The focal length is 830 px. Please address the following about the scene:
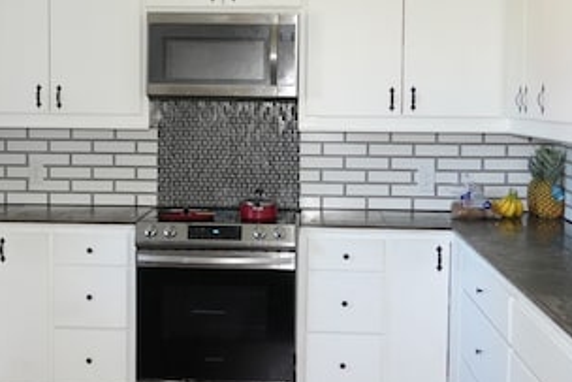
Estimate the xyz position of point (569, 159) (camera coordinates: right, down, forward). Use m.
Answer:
(1.35, -0.16, 4.11)

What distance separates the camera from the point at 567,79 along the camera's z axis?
305cm

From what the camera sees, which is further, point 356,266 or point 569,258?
point 356,266

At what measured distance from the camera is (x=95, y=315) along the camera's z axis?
391 centimetres

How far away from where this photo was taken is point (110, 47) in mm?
3975

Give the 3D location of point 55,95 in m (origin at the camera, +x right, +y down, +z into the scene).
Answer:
(-1.13, -0.47, 4.00)

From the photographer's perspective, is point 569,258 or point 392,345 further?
point 392,345

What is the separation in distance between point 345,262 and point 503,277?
112cm

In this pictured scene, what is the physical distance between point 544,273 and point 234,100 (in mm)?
1915

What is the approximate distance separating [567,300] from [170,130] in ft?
7.74

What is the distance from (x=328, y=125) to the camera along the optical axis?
4.03 m

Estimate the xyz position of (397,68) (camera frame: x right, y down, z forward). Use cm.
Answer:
(53, -59, 401)

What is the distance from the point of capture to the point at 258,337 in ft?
12.7

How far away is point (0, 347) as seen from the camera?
12.9 ft

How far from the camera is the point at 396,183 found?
434 cm

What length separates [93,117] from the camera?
13.2 ft

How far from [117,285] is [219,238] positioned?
0.54 m

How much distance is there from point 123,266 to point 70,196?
0.67 m

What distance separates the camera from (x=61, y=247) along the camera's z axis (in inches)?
153

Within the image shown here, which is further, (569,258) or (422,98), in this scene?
(422,98)

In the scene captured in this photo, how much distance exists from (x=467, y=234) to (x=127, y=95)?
1.71 metres
